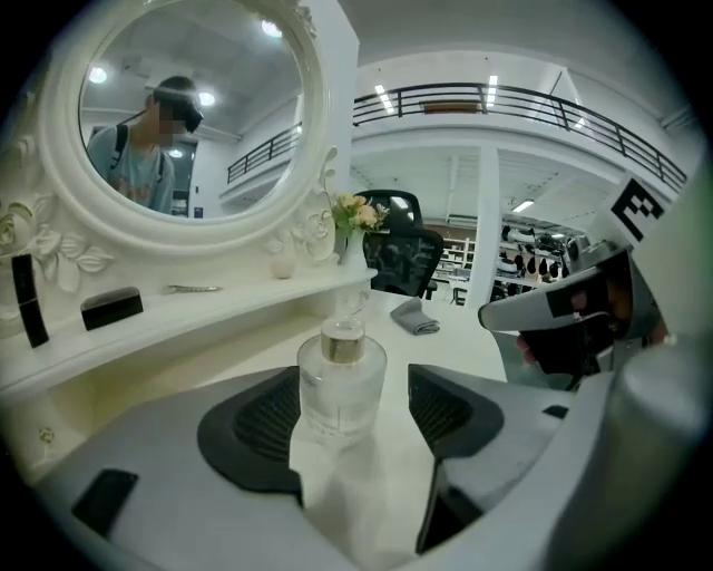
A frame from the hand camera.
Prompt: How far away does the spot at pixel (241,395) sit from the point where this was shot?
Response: Approximately 5.4 centimeters.

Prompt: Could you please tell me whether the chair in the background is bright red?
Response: No, it is black.

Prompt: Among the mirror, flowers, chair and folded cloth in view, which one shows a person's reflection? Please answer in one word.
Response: Mirror

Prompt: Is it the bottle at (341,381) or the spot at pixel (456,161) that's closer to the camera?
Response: The bottle at (341,381) is the nearer one.

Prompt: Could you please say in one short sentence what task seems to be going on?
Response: The gripper seems to be picking up or placing a clear glass bottle on a white dressing table.

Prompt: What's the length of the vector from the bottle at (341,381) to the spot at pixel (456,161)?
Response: I get 315.6 centimeters.

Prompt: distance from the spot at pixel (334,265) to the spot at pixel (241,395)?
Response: Looks like 44.5 centimeters.

